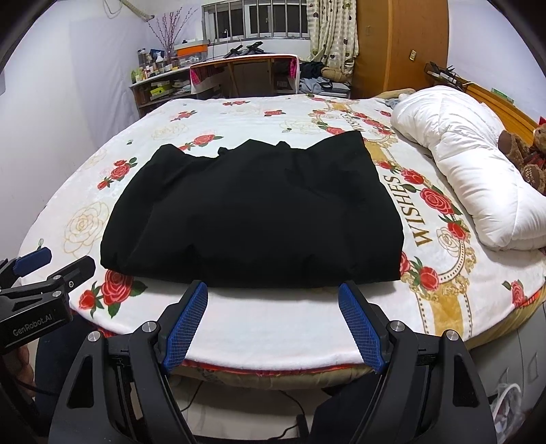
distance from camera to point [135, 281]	32.3 centimetres
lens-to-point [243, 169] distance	34.1 centimetres
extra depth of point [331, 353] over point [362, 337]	16.2 centimetres
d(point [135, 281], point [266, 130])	67.7 centimetres
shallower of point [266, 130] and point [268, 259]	point [268, 259]
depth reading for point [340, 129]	76.7 centimetres
